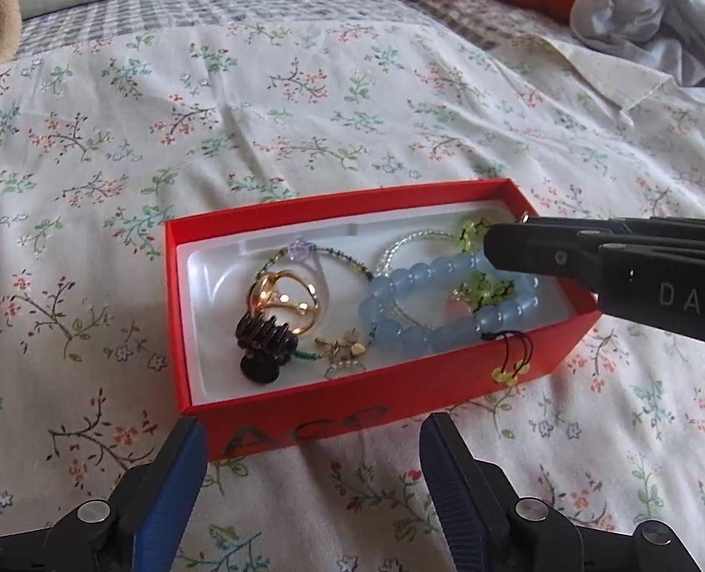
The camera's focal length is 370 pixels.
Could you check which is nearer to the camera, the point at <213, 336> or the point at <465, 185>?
the point at <213, 336>
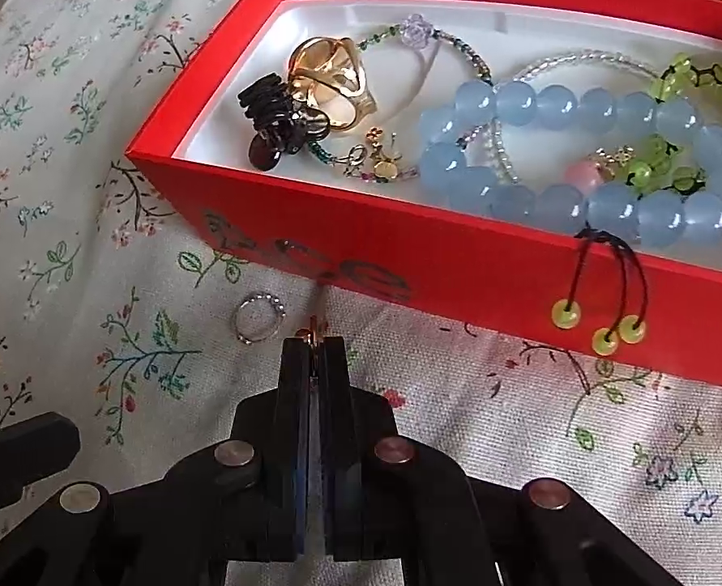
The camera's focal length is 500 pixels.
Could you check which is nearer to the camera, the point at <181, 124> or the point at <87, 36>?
the point at <181, 124>
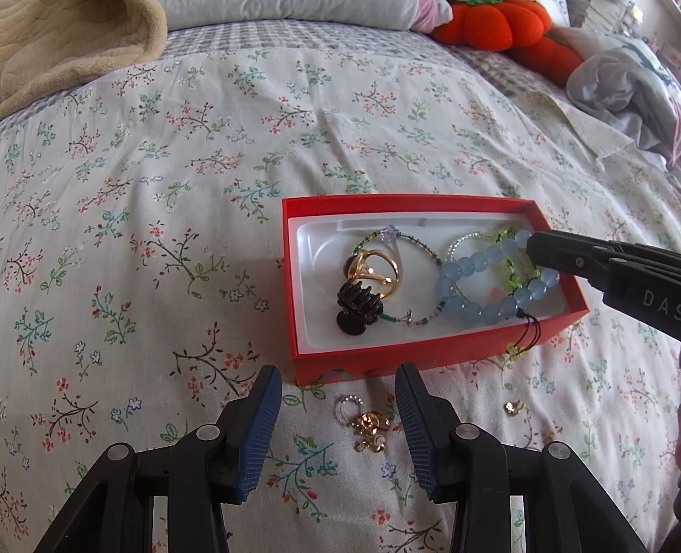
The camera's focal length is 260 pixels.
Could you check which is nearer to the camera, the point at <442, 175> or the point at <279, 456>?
the point at <279, 456>
